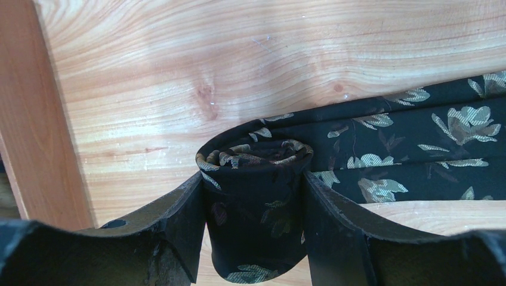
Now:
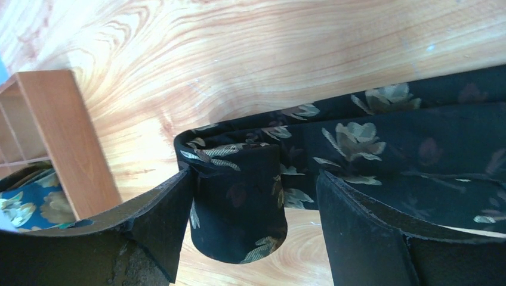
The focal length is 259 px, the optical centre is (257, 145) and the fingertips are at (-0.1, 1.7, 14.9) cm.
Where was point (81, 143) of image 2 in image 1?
[40, 106]
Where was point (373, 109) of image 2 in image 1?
[489, 92]
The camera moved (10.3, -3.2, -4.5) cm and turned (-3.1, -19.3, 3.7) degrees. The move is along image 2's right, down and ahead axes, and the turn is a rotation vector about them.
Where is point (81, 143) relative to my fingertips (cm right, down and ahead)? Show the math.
Same point in image 1: (40, 106)
Lens distortion: small
Without the rotation = (40, 106) rotated by (3.1, 19.3, -3.7) degrees = (156, 109)
Parallax in x = 156 - 81 = 75 px
Pixels from centre = 156 - 257 = -101 px
Depth = (focal length * move right - pixels from centre * move ahead) / parallax = (259 * 10.3 - (-101) * (-4.5)) / 75 = (2667.7 - 454.5) / 75 = 2213.2 / 75 = 29.5 cm
Right of the camera: about -20.3 cm
Down from the camera: about -0.2 cm
From the fingertips = (right, down, depth) - fingertips = (-20.3, -0.2, 29.5) - (-0.1, 1.7, 14.9) = (-20.2, -1.9, 14.6) cm
If I closed now, would that point be between the fingertips? no
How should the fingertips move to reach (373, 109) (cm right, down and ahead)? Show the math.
Same point in image 1: (489, 92)
Lens distortion: small
Without the rotation = (489, 92) rotated by (3.1, 19.3, -3.7) degrees = (728, 16)
Parallax in x = 728 - 373 = 355 px
Pixels from centre = 728 - 257 = 471 px
Depth = (focal length * move right - pixels from centre * move ahead) / parallax = (259 * 10.3 - 471 * (-4.5)) / 355 = (2667.7 - (-2119.5)) / 355 = 4787.2 / 355 = 13.5 cm
Right of the camera = (x - centre x) * depth / focal length = (373 - 257) * 13.5 / 259 = 6.0 cm
Down from the camera = (y - centre y) * depth / focal length = (109 - 145) * 13.5 / 259 = -1.9 cm
From the fingertips = (right, down, depth) - fingertips = (6.0, -1.9, 13.5) - (-0.1, 1.7, 14.9) = (6.1, -3.6, -1.4) cm
If I closed now, would that point be between the fingertips? no
